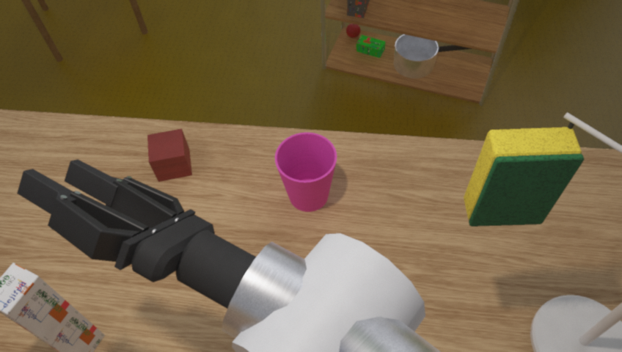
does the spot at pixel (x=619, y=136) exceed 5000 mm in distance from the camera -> no
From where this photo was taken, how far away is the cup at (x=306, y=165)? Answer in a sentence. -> The image puts the cup at (x=306, y=165) at a depth of 828 mm.
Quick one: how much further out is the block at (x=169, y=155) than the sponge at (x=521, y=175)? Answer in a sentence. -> The block at (x=169, y=155) sits deeper in the scene than the sponge at (x=521, y=175), by 367 mm.
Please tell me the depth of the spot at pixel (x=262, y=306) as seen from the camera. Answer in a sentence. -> The distance from the camera to the spot at pixel (x=262, y=306) is 366 mm.
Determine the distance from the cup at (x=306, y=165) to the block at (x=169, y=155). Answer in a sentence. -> Taking depth into account, the cup at (x=306, y=165) and the block at (x=169, y=155) are 213 mm apart.
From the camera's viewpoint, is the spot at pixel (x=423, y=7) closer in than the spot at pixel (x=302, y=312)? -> no
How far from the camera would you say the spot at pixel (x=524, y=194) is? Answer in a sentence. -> Seen from the camera, the spot at pixel (x=524, y=194) lies at a depth of 483 mm.
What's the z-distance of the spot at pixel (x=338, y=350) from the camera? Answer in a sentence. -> From the viewpoint of this photo, the spot at pixel (x=338, y=350) is 344 mm away.
